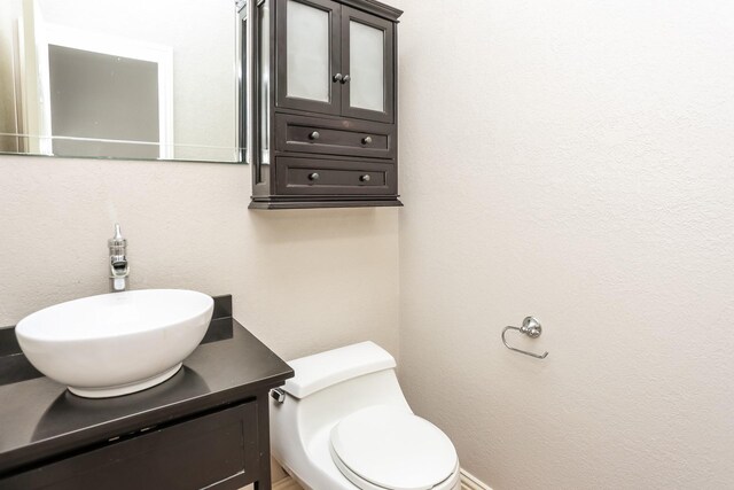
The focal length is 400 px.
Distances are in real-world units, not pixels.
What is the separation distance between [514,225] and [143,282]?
121 centimetres

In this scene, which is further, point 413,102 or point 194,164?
point 413,102

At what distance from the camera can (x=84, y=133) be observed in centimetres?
113

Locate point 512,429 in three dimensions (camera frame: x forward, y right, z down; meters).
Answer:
(1.40, 0.51, 0.65)

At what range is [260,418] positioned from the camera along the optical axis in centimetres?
93

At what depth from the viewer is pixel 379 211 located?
1.78m

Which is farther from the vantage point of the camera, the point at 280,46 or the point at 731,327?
the point at 280,46

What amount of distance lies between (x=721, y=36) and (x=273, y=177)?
1.22 metres

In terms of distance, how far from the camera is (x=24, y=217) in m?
1.06

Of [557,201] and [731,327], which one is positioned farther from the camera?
[557,201]

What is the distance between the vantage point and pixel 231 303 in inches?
53.7

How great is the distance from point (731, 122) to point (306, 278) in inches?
52.2

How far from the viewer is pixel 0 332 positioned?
102 centimetres

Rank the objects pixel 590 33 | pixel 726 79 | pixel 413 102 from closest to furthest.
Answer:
pixel 726 79 < pixel 590 33 < pixel 413 102

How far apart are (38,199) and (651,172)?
5.33 ft

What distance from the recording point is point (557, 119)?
1.21 meters

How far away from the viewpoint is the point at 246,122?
1400 mm

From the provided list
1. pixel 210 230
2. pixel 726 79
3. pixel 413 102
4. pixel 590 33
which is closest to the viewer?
pixel 726 79

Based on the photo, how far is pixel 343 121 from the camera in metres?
1.44

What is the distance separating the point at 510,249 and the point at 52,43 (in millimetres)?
1510

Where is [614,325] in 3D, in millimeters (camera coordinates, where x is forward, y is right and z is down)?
(1118, 697, 227)

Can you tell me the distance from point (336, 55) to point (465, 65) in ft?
1.55

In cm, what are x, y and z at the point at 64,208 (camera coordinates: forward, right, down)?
(110, -84, -10)
